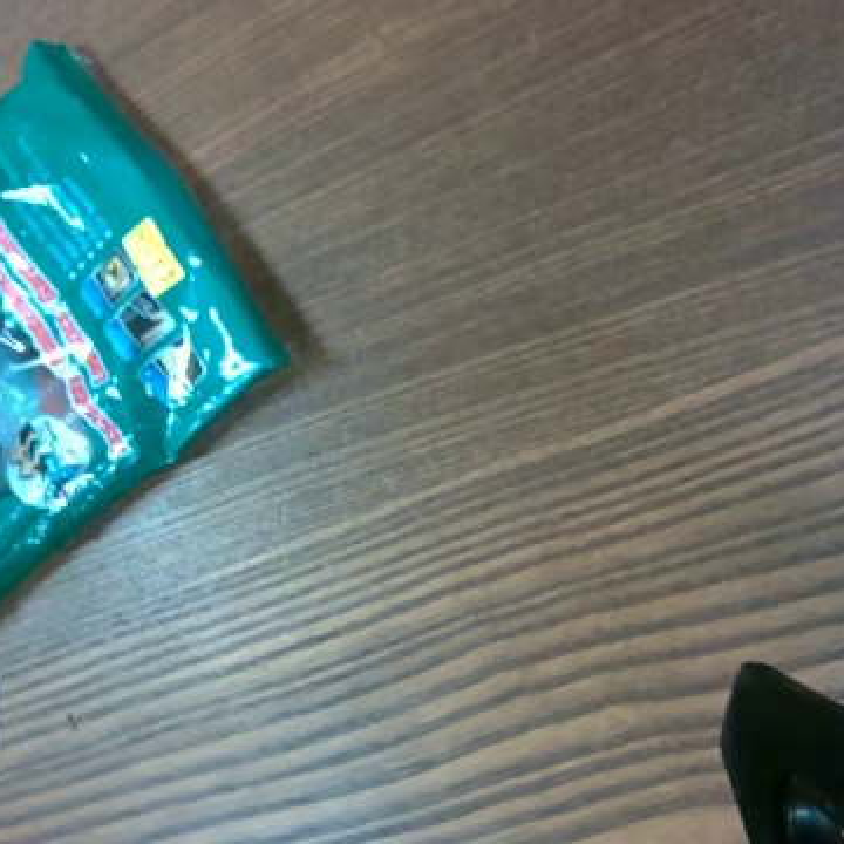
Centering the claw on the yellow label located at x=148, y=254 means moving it six centimetres left and two centimetres up.
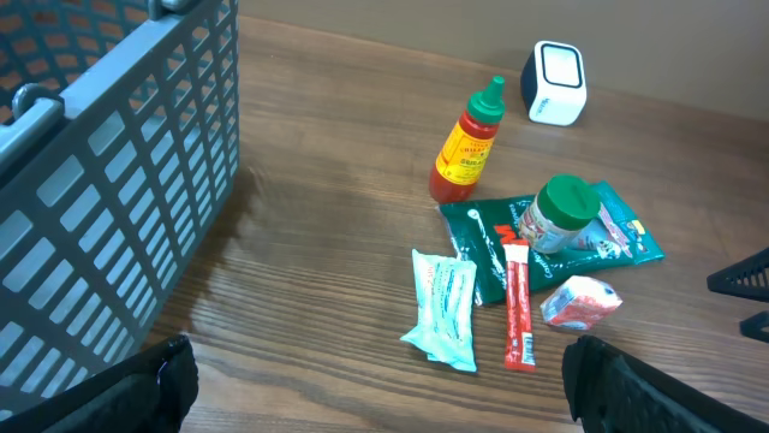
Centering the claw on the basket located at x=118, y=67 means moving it thirteen centimetres left and five centimetres up.
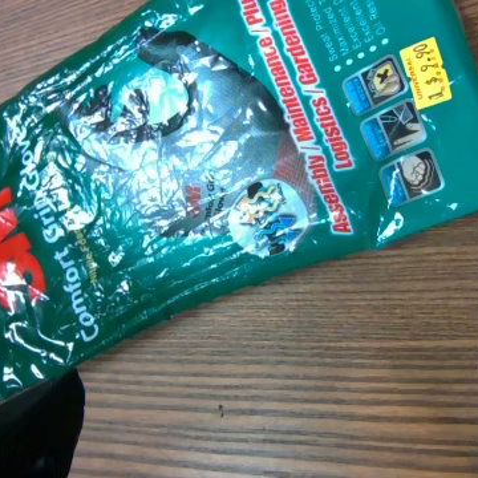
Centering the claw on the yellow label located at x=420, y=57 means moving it four centimetres right and seven centimetres up.
